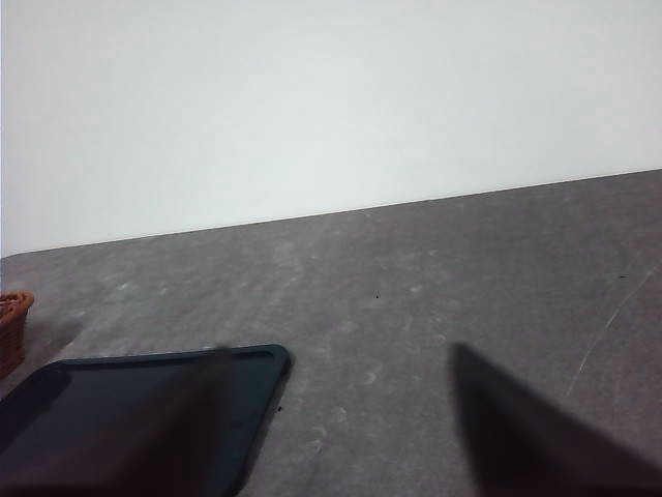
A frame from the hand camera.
pixel (86, 170) camera depth - 32.3 inches
depth at pixel (461, 355) - 4.5 inches
pixel (427, 265) distance from viewpoint - 20.8 inches
pixel (451, 81) camera depth - 25.8 inches
3D dist pixel (150, 480) to pixel (451, 81) - 26.2 inches
farthest of pixel (38, 435) and pixel (150, 480) - pixel (38, 435)
pixel (423, 330) depth from viewpoint - 16.3 inches
pixel (86, 170) / pixel (38, 435) distance - 22.2 inches
